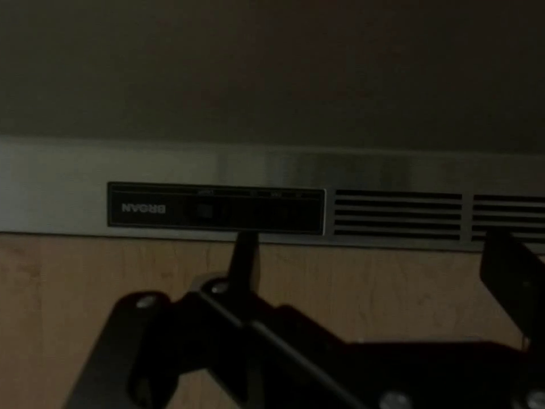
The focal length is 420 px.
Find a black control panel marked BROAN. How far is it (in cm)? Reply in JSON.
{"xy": [167, 207], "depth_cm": 27.5}
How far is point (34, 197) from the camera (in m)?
0.278
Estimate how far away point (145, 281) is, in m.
0.283
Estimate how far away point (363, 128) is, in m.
0.239
